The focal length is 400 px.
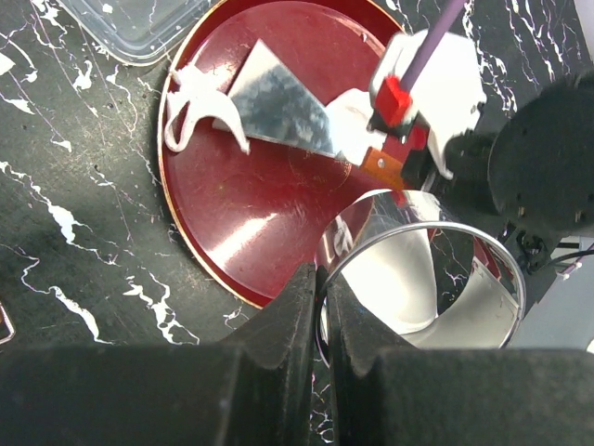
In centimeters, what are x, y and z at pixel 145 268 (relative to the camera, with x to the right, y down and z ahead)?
(-11.6, 3.6, 31.8)

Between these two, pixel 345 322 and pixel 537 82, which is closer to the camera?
pixel 345 322

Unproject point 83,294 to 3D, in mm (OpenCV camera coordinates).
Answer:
(-154, 51, 299)

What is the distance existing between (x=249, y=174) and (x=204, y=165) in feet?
0.126

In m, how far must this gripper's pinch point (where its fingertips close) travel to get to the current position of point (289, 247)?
0.223

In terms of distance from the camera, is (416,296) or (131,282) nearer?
(416,296)

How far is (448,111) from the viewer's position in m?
0.221

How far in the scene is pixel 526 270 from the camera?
1.809ft

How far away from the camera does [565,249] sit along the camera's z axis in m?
0.591

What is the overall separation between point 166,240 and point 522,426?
31.9cm

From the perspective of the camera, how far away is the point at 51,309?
11.45 inches

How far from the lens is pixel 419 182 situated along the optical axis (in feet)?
0.832

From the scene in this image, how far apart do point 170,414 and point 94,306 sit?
30.9 cm

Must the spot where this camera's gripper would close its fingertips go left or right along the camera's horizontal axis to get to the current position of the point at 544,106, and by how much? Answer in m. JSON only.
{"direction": "right", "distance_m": 0.086}

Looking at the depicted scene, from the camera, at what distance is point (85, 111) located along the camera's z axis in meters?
0.294

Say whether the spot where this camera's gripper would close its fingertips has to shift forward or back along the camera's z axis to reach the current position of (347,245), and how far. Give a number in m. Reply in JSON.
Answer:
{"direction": "back", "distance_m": 0.025}

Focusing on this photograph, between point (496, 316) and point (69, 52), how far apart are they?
0.313 m

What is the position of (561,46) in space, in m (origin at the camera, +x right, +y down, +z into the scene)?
(0.397, -0.265, 0.571)

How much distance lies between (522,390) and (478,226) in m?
0.260

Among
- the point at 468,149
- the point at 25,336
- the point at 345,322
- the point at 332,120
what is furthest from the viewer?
the point at 332,120

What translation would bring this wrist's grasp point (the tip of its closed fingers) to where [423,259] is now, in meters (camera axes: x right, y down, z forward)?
(0.041, -0.005, 0.005)

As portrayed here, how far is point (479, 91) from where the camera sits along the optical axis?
0.790ft

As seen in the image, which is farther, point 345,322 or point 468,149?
point 468,149

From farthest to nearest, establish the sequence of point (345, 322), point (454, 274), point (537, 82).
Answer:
1. point (537, 82)
2. point (454, 274)
3. point (345, 322)

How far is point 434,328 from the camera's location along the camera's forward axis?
0.157m

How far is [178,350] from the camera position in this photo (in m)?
0.034

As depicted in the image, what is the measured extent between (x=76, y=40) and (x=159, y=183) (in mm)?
111
